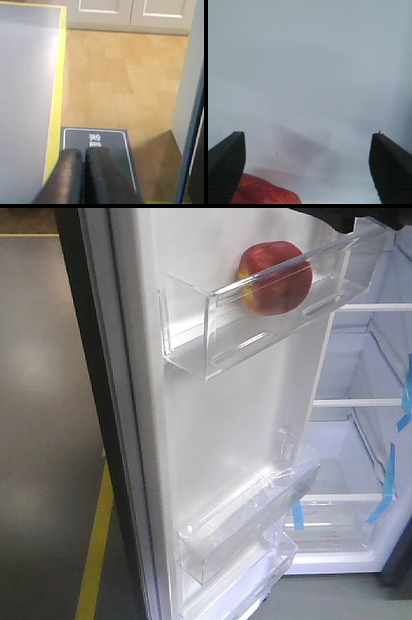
how far away is the surface at (24, 139) from the camera in this shot
In cm, please. Leave out the unit. 173
What's the distance to the surface at (3, 172) from the camera position? In cm, please. Leave out the unit. 154
Out of the surface at (77, 89) and the surface at (168, 2), which one is the farther away? surface at (168, 2)
How far does the camera sit from the surface at (54, 94)? In cm, please. Leave out the unit. 210
What is the Euclidean distance between the surface at (154, 130) and the surface at (24, 139)? In cm, please. Leave out the unit. 60
For this image, determine the depth of the surface at (2, 87). In cm, please. Leave out the unit. 211
